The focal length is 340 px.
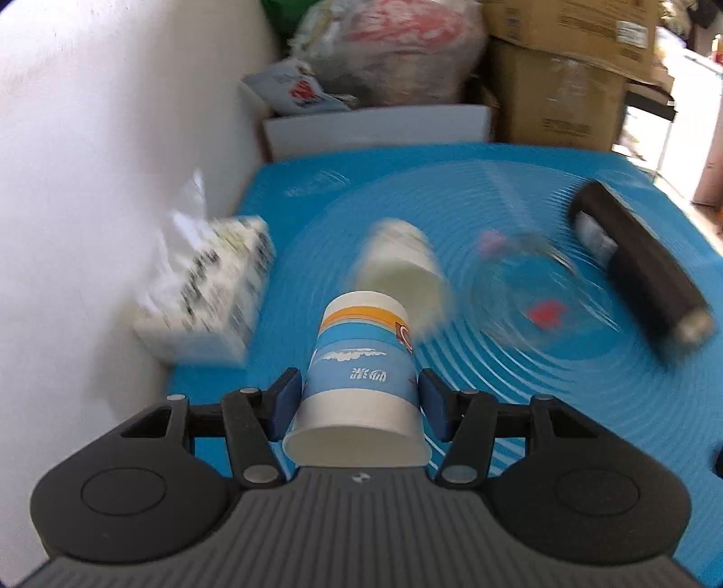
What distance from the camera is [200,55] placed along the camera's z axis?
303 mm

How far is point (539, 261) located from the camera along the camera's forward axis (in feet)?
0.982

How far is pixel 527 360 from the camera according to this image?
230 mm

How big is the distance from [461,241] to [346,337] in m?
0.227

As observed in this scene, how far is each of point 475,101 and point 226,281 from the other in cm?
54.6

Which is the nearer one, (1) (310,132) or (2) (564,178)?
(2) (564,178)

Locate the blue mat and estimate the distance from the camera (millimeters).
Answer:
[557, 381], 214 millimeters

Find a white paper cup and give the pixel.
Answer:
(402, 272)

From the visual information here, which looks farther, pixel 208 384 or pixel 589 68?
pixel 589 68

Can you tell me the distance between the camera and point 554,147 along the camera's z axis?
53.1 cm

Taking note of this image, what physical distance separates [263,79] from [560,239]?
45.6cm

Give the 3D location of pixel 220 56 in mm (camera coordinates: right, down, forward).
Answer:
(-200, -333, 352)

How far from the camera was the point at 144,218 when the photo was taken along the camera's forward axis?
243 millimetres

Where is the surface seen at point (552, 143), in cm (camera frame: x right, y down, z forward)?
(36.0, -29.1, 52.6)

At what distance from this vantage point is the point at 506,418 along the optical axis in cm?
8.8

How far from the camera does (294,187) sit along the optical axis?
0.440m

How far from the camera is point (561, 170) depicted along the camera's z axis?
42.5 cm

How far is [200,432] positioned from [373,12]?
2.031ft

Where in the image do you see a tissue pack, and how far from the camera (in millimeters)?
[208, 290], 234 millimeters

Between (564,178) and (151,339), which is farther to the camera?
(564,178)
